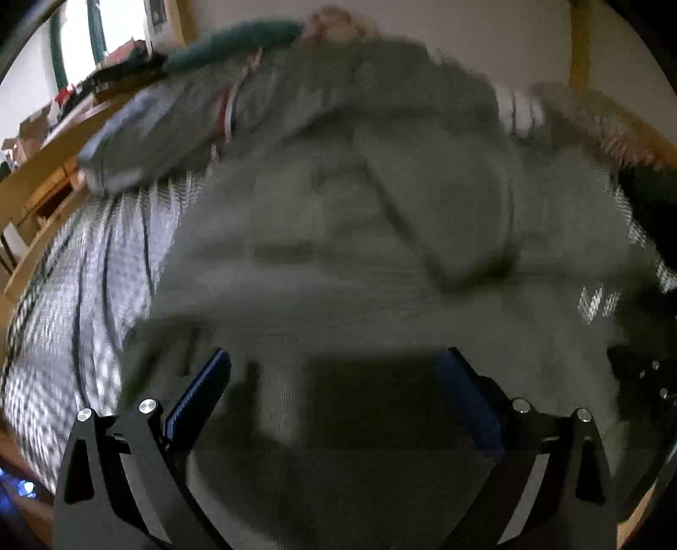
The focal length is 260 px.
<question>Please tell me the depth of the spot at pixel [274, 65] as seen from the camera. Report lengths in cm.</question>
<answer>Approximately 33.2 cm.</answer>
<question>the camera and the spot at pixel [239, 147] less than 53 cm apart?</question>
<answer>yep</answer>
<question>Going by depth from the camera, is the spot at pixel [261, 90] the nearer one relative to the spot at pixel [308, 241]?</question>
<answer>nope</answer>
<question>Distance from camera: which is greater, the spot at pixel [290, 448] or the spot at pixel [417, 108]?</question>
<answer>The spot at pixel [417, 108] is further away.</answer>
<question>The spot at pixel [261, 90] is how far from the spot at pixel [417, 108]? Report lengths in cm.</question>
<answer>It's about 23.3 cm.</answer>
